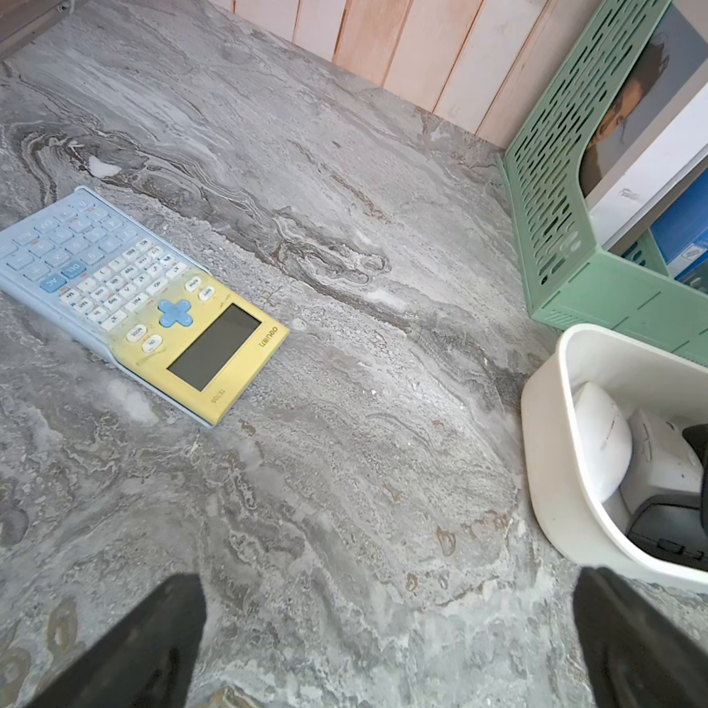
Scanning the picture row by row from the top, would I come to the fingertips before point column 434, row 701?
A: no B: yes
B
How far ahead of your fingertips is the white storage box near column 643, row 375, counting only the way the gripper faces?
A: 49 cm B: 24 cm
B
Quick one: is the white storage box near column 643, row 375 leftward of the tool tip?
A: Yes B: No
B
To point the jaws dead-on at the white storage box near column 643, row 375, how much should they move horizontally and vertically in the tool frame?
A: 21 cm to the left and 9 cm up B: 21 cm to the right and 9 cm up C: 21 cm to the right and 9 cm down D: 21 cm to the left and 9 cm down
C
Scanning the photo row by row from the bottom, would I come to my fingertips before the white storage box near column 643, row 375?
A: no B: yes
B
